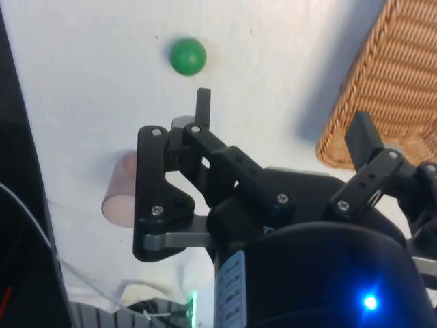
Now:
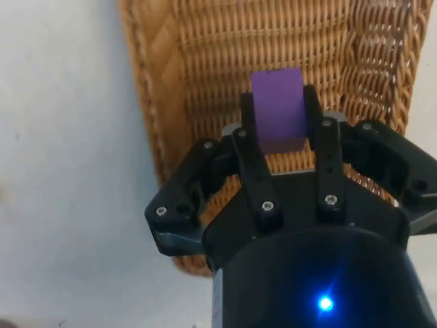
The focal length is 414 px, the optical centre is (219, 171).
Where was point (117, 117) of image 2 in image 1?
[318, 43]
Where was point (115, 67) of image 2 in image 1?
[340, 10]
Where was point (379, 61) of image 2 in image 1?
out of view
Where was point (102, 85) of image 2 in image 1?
[324, 18]
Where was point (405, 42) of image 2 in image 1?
out of view
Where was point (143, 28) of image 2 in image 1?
out of view
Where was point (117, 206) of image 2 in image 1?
[277, 103]
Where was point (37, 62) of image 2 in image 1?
out of view
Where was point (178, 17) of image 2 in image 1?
out of view
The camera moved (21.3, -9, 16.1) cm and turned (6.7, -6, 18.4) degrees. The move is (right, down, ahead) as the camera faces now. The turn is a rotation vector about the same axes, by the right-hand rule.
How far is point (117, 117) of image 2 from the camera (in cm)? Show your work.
Match in image 1: (318, 43)
Lens distortion: small
With the camera's turn undone = (318, 43) rotated by (-6.7, 6, -18.4) degrees = (322, 60)
Shift in x = 322 − 117 = 205 px
Pixels from centre = 322 − 219 = 103 px
Depth = (focal length × move right − pixels from centre × move ahead) / shift = (414 × 21.3 − 103 × 16.1) / 205 = (8818.2 − 1658.3) / 205 = 7159.9 / 205 = 34.9 cm
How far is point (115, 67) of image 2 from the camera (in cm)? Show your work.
Match in image 1: (340, 10)
Lens distortion: small
With the camera's turn undone = (340, 10) rotated by (-6.7, 6, -18.4) degrees = (332, 23)
Shift in x = 332 − 115 = 217 px
Pixels from centre = 332 − 219 = 113 px
Depth = (focal length × move right − pixels from centre × move ahead) / shift = (414 × 21.3 − 113 × 16.1) / 217 = (8818.2 − 1819.3) / 217 = 6998.9 / 217 = 32.3 cm
